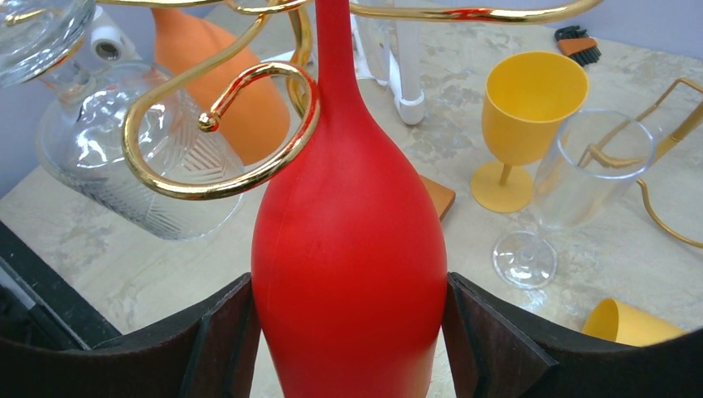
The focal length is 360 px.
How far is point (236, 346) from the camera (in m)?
0.105
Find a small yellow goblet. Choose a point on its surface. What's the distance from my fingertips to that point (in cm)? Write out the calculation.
Where the fingertips would meet: at (353, 267), depth ≈ 14.8 cm
Small yellow goblet: at (538, 79), depth ≈ 33.3 cm
Forward = object depth - fingertip depth = 33.3 - 14.8 = 18.5 cm
Right of the fingertips ≈ 17.0 cm
Down from the fingertips ≈ -14.2 cm
Straight-line distance = √(forward² + right² + down²) = √(18.5² + 17.0² + (-14.2)²) = 28.9 cm
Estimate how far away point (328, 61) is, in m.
0.090
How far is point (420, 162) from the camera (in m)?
0.480
